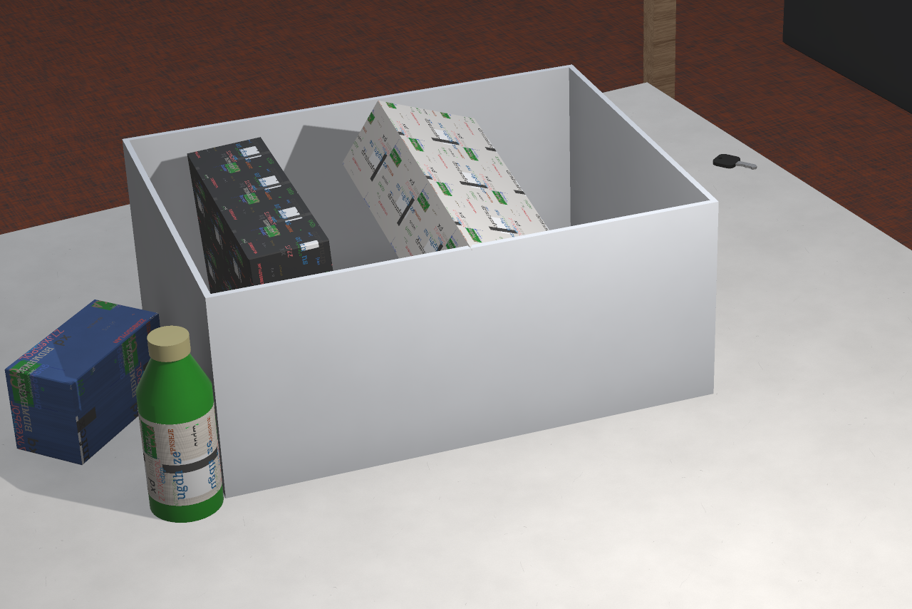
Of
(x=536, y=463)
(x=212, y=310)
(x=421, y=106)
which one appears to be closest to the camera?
(x=212, y=310)

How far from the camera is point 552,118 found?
1899 millimetres

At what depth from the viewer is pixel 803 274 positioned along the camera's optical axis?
1.891m

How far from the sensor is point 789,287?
187.1 cm

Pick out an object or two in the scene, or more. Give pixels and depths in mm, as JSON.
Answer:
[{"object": "box", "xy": [436, 181], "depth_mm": 1637}, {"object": "key", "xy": [731, 162], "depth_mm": 2092}]

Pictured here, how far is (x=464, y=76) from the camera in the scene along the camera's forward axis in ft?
13.571

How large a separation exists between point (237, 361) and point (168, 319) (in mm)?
176

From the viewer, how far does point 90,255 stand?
197.0 cm

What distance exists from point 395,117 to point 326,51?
2.621m

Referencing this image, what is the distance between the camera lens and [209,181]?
1710 mm

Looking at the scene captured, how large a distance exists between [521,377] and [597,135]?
0.953ft

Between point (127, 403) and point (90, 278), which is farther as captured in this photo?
point (90, 278)

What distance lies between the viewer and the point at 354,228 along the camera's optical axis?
1.883m

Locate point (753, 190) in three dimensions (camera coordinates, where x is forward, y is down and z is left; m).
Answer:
(2.042, -0.108, -0.282)

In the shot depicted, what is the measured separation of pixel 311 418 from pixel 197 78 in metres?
2.653

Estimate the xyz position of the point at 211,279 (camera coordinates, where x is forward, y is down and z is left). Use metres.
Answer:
(1.795, -0.021, 0.204)

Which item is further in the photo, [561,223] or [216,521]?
[561,223]

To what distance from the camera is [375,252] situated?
74.84 inches
